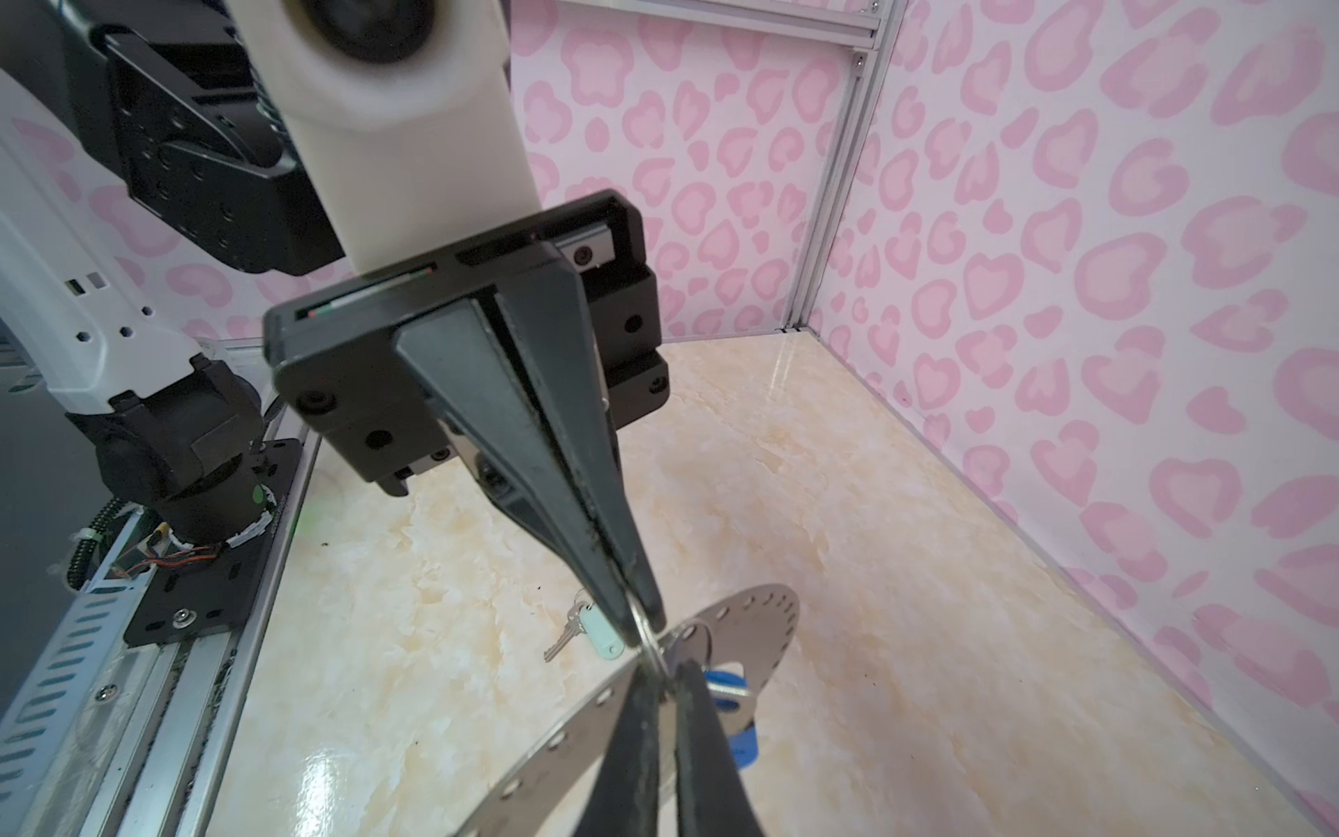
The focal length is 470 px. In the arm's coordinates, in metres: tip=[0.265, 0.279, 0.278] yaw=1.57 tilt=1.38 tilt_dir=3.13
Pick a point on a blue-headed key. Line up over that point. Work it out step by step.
Blue-headed key: at (731, 694)
Going straight down, the gripper lands at: (667, 688)
Gap right in the image ≈ 0.018 m
Gap up in the image ≈ 0.011 m
Image right, in the arm's axes = (cos(yaw), sin(yaw)) = (cos(1.57), sin(1.57)) = (0.001, 1.000)
Image up, in the arm's axes = (-sin(yaw), cos(yaw)) = (-1.000, 0.001)
Move = gap right × image right + gap up × image up = 0.018 × (0.001, 1.000) + 0.011 × (-1.000, 0.001) = (-0.011, 0.018) m
Goal = tip + move = (0.265, 0.279) + (-0.011, 0.018) = (0.254, 0.297) m
Length of the move = √((-0.011)² + 0.018²) = 0.021 m
Lined up already (within 0.02 m)? 0.021 ≥ 0.02, so no
